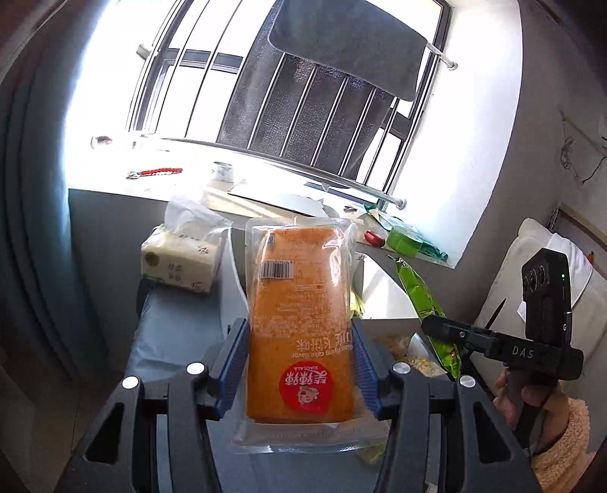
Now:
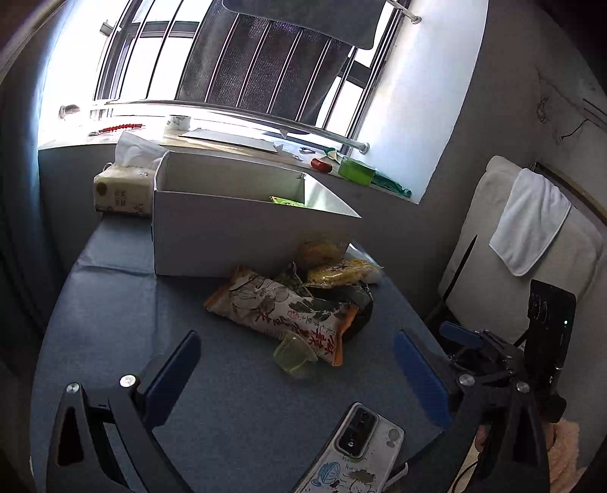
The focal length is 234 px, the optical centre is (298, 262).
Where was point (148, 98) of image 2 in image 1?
[187, 136]
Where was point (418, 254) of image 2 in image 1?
[448, 313]
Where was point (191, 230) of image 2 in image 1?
hidden
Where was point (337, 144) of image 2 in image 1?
[374, 198]
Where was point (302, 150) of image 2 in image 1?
[345, 208]
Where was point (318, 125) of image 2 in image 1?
[359, 180]
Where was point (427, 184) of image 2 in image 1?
[464, 249]
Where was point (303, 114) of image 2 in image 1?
[346, 168]
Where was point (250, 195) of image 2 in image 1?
hidden
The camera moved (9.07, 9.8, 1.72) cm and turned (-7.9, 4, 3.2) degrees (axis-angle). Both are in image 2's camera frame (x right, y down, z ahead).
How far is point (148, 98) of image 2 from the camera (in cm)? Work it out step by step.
Match in image 1: (187, 136)
Lens distortion: too large to triangulate
Depth ≈ 57.5 cm
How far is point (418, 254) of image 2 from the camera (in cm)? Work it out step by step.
Match in image 1: (448, 313)
Lens distortion: too large to triangulate
Depth ≈ 88.5 cm
